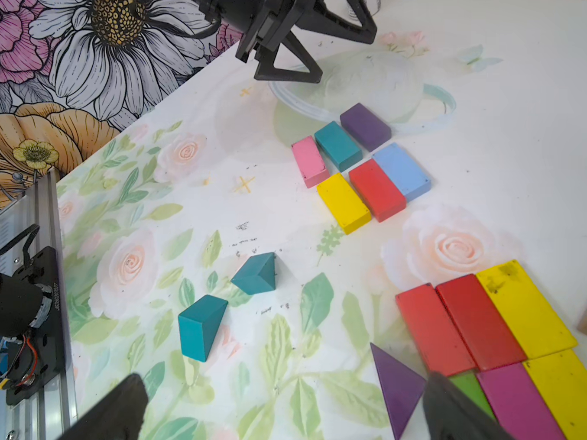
**Would you mind estimating how wide the teal block located at [199, 320] is? Measure in cm. Return JSON.**
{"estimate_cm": 3.8}

**Tell me which of the teal block located at [199, 320] and the purple triangle is more distant from the lens. Return JSON.**
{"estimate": "teal block"}

**Estimate the distance from the camera to the pink block located at [523, 414]. Measure in cm. Return JSON.**
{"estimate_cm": 17.7}

